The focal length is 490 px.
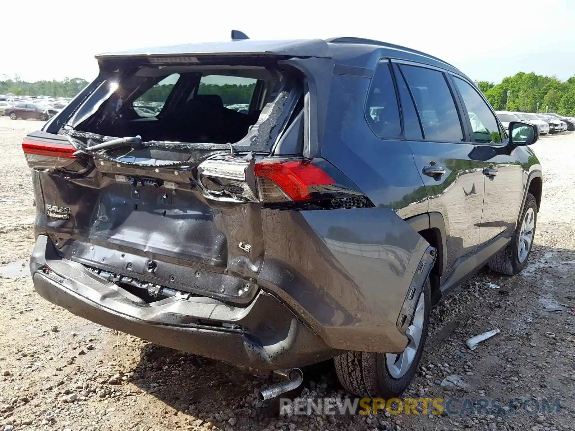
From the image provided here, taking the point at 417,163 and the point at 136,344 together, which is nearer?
the point at 417,163

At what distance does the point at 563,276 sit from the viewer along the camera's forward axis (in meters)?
5.10

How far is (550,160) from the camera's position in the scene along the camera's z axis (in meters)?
16.8

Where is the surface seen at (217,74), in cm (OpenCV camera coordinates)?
(-43, -87, 300)

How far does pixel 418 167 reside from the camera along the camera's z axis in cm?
270

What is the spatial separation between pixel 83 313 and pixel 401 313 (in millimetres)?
1621

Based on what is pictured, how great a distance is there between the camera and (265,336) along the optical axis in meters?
2.15

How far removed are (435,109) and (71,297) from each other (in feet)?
8.33

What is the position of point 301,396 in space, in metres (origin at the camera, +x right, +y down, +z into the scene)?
(0.08, 1.04, 2.80)

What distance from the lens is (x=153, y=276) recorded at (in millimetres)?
2488

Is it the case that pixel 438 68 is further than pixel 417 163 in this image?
Yes

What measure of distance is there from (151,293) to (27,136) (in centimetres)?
114

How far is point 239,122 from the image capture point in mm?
3539

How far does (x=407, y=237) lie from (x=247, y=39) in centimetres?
139

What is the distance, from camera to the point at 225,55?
7.74 ft

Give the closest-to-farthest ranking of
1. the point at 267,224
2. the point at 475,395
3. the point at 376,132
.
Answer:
the point at 267,224 < the point at 376,132 < the point at 475,395

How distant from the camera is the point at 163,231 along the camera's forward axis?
8.20 feet

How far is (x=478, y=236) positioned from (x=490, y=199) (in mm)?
333

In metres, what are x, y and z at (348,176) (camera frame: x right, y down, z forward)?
(0.27, -0.17, 2.16)

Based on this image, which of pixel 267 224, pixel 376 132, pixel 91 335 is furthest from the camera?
pixel 91 335

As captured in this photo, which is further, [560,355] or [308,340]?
[560,355]

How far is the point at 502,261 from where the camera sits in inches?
197

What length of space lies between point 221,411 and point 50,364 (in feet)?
4.05
